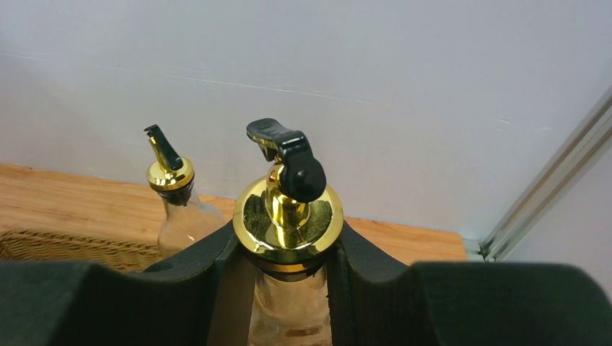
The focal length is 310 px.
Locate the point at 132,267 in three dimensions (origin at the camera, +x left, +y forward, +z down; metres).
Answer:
(0.250, 0.452, 0.141)

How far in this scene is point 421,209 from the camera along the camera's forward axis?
534mm

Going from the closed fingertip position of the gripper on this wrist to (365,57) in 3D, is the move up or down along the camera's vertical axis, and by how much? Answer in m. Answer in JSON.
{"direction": "up", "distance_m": 0.159}

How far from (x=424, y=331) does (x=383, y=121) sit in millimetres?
423

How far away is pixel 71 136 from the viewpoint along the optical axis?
20.92 inches

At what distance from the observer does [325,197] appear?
10.4cm

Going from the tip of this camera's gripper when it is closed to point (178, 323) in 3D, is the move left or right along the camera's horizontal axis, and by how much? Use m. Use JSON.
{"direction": "left", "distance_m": 0.018}

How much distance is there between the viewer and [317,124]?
0.45m

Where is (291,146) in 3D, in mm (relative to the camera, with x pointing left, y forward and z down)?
(3, 76, -6)

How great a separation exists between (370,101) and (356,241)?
0.35m

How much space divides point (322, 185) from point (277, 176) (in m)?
0.01

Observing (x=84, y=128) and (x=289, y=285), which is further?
(x=84, y=128)

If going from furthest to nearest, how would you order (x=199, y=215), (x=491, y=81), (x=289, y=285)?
1. (x=491, y=81)
2. (x=199, y=215)
3. (x=289, y=285)

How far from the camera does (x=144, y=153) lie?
1.760 ft

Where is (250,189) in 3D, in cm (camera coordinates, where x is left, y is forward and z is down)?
(1.7, 10.4, 0.6)

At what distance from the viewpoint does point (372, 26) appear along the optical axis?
0.35 meters

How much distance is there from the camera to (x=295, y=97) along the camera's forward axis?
428mm

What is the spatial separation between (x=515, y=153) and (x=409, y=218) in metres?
0.19

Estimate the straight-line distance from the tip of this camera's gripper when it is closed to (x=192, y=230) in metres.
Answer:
0.16

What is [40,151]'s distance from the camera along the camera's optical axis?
1.854ft

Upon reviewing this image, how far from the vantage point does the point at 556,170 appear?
42.7 centimetres

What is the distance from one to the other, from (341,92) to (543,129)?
273 millimetres

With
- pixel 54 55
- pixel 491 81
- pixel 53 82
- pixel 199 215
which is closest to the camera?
pixel 199 215

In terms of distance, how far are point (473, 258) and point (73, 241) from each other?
638 mm

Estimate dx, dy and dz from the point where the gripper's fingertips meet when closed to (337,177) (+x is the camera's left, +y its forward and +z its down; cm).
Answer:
(-6.3, 36.5, -0.8)

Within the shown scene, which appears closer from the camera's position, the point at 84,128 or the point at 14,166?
the point at 84,128

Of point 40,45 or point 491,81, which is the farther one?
point 40,45
